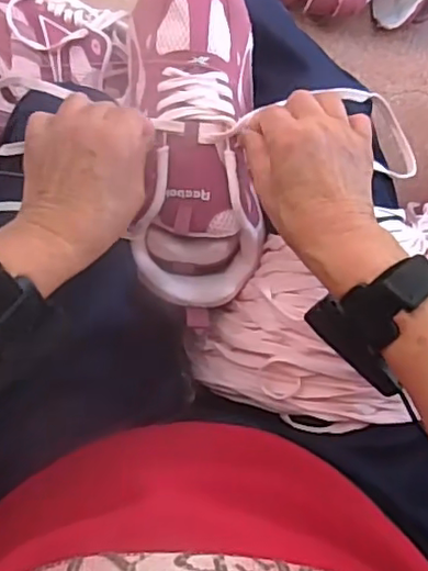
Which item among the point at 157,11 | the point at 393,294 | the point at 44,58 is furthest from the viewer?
the point at 44,58

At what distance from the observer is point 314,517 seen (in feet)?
1.20

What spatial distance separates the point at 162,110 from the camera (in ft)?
1.48

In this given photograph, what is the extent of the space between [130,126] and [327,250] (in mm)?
142

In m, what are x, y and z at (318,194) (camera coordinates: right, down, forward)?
(0.064, -0.056, 0.392)

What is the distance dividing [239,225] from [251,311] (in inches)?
2.54

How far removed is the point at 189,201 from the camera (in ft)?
1.48

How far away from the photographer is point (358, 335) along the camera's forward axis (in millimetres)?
385

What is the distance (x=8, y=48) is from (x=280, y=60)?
27.0 centimetres

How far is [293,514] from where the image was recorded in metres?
0.36

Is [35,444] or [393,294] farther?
[35,444]

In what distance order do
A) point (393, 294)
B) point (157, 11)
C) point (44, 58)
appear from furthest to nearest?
point (44, 58) > point (157, 11) > point (393, 294)

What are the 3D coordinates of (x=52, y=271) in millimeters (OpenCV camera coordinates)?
(-89, -9, 362)

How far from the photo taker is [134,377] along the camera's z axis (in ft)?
1.63

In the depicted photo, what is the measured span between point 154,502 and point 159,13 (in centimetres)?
33.2

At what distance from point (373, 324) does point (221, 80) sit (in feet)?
0.69

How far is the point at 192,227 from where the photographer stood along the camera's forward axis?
45.3 cm

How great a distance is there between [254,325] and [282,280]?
0.04 meters

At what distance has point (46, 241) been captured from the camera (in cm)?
36.2

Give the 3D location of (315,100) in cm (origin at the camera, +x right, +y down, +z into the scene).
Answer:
(6.9, -12.5, 42.4)

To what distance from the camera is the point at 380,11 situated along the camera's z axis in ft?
2.89

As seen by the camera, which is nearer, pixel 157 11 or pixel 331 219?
pixel 331 219

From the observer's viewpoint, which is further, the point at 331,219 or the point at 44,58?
the point at 44,58
